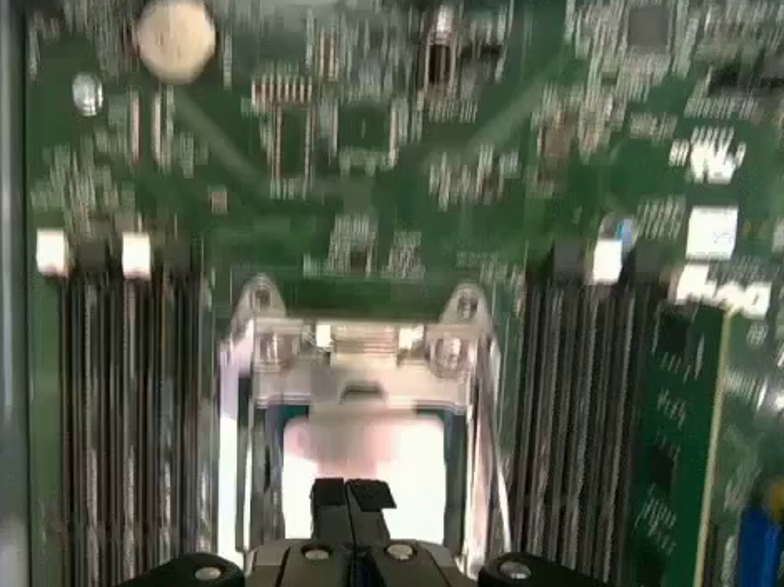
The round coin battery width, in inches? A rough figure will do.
1 inch.
